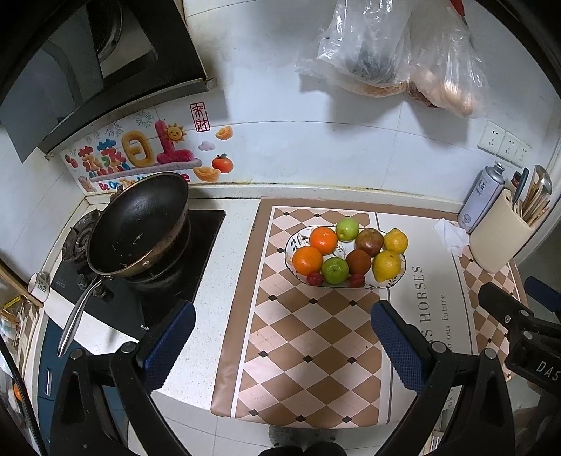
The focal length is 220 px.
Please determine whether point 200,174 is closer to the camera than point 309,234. No
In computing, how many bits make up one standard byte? Eight bits
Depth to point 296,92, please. 369mm
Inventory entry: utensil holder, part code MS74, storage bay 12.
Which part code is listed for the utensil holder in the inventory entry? MS74
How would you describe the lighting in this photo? Bright and fairly even
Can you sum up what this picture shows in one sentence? A robot with dark arms faces a kitchen counter that has a plate of fruit on a checkered mat, a pan on a stove, and a holder of utensils.
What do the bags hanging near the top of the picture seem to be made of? They seem to be made of clear plastic.
